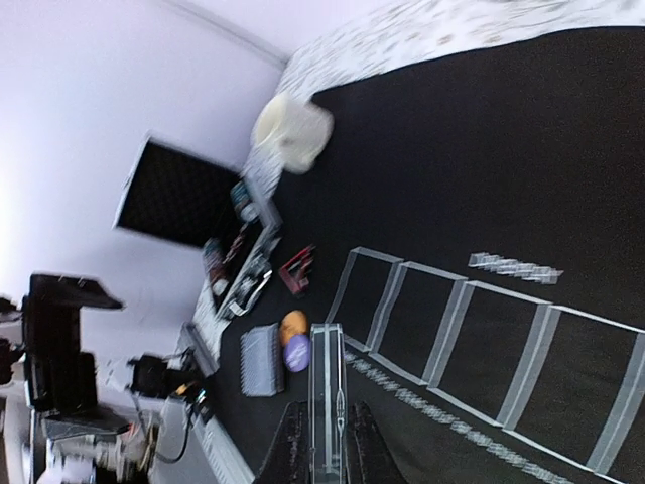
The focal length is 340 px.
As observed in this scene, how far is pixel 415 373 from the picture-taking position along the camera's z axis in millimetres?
274

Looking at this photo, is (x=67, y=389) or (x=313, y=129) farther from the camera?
(x=313, y=129)

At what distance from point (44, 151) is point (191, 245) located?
0.405 m

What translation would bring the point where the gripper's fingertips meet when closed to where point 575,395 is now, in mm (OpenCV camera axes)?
(163, 49, 73)

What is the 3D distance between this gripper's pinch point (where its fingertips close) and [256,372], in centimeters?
36.2

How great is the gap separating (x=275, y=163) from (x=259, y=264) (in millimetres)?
217

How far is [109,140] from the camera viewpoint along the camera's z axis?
633mm

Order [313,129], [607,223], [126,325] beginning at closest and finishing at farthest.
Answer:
1. [607,223]
2. [313,129]
3. [126,325]

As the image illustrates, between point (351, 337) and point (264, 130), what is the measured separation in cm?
34.6

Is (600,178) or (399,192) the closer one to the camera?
(600,178)

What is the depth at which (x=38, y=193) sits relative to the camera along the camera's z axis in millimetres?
560

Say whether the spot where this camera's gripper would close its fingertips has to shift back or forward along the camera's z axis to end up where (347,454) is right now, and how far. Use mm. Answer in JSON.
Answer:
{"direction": "back", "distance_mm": 28}

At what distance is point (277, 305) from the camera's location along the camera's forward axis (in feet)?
1.576

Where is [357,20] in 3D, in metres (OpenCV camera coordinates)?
(0.063, -0.419, 0.562)

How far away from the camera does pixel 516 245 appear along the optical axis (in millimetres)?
236

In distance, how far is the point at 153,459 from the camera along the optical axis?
0.780 meters

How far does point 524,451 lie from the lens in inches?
7.02

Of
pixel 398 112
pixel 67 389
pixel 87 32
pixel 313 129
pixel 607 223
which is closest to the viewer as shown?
pixel 607 223

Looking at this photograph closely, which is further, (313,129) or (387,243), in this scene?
(313,129)

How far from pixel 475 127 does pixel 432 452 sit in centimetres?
29.3

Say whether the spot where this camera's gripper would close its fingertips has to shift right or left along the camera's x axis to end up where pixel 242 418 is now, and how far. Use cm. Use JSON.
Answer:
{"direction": "left", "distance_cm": 12.7}

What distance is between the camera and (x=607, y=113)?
0.191 meters

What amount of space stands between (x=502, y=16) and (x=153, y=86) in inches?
27.66

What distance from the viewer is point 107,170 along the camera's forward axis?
644mm

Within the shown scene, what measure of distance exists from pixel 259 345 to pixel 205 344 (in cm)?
28.2

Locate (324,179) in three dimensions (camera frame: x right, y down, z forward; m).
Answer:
(0.000, -0.085, 0.480)

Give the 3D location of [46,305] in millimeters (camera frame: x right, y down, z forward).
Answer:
(-228, 53, 215)
